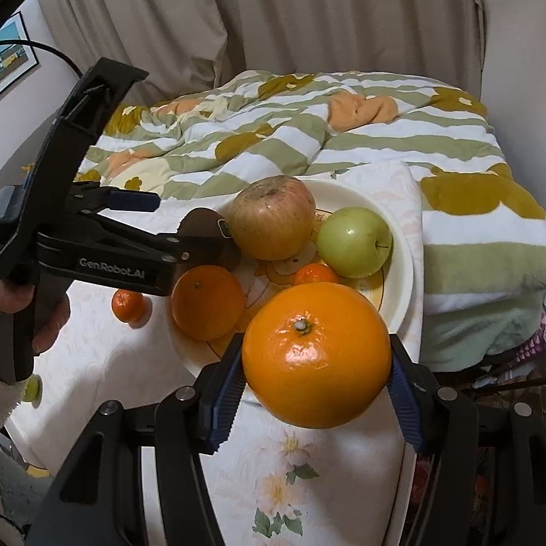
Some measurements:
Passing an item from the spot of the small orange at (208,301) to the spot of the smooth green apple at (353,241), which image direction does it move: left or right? right
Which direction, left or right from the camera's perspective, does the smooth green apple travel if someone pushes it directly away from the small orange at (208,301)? right
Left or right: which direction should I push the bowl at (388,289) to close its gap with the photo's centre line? left
